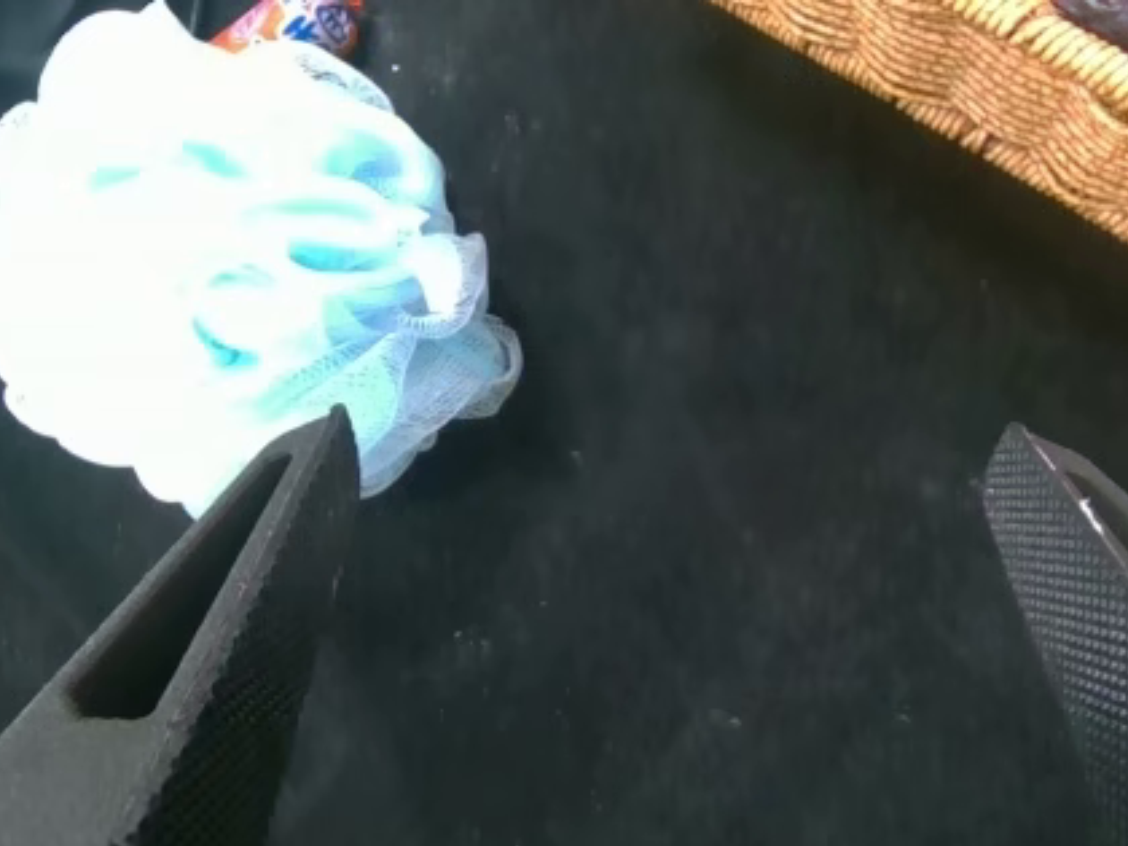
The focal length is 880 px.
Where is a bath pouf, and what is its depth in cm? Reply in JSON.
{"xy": [208, 259], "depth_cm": 20.5}
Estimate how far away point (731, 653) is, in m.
0.264
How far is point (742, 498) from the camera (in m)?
0.266
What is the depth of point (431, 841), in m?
0.287
